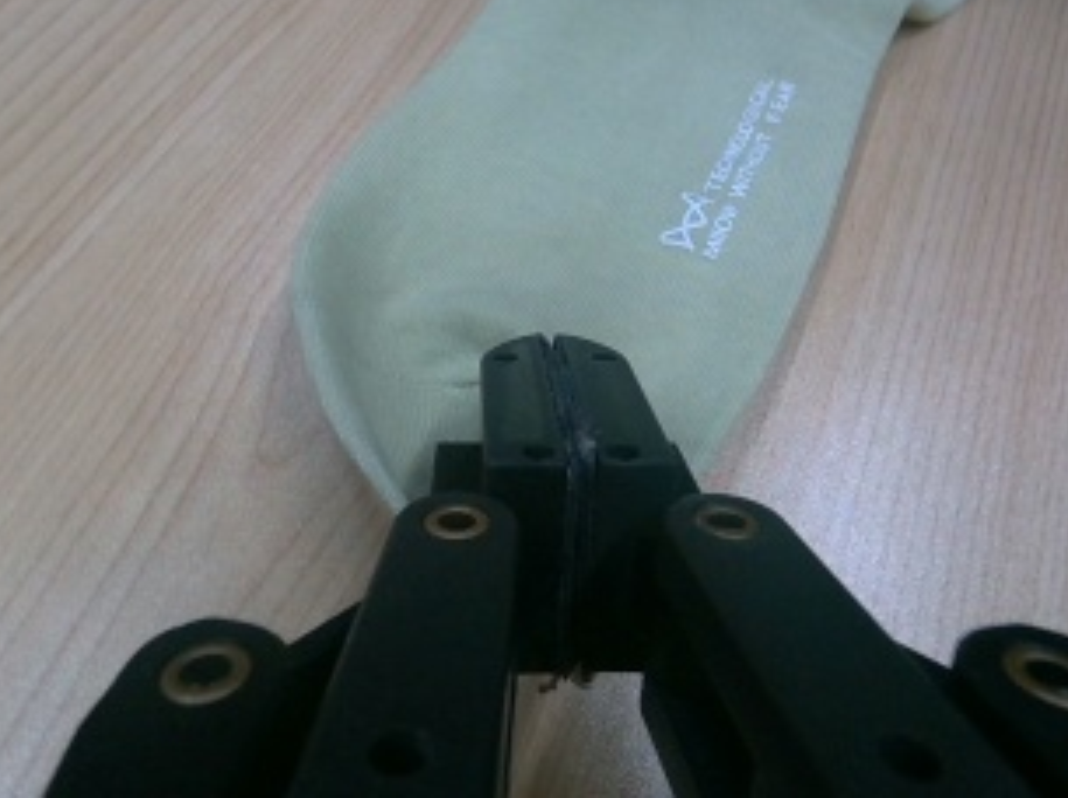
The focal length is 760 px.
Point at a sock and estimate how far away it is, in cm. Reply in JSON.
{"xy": [586, 194], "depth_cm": 12.0}
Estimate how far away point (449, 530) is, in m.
0.073
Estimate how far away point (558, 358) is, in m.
0.097
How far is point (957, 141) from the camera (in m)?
0.142
